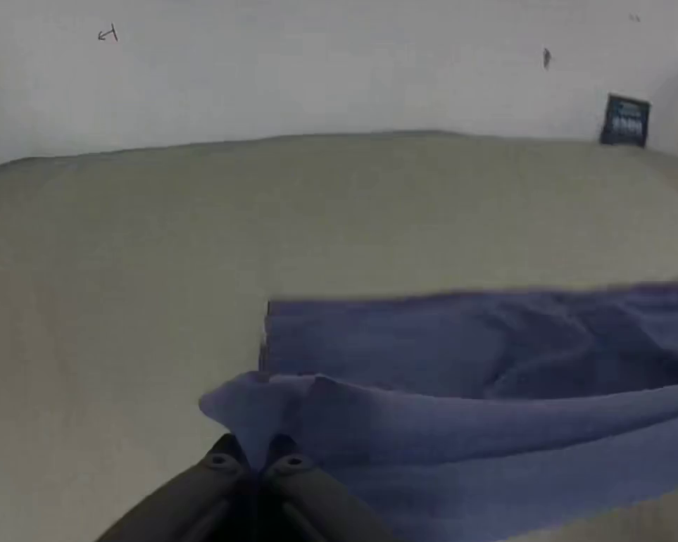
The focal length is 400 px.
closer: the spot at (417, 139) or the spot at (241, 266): the spot at (241, 266)
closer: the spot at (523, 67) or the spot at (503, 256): the spot at (503, 256)
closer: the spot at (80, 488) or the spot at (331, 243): the spot at (80, 488)
